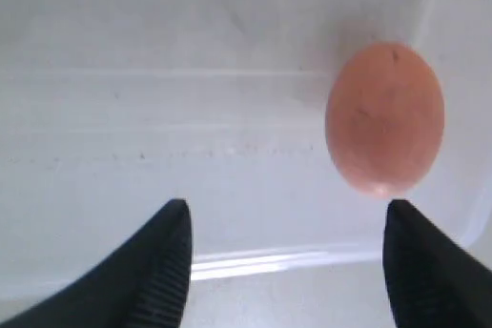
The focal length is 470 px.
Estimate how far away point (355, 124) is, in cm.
16.0
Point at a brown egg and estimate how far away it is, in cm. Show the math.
Pixel: (385, 105)
Opposite edges: (384, 42), (384, 196)
Size in the image = 196 - 42 = 154 px
True size: about 5.5 cm
Depth = focal length * true size / size in the image = 470 * 5.5 / 154 = 16.8 cm
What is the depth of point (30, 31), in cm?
16.3
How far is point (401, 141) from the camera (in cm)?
15.7
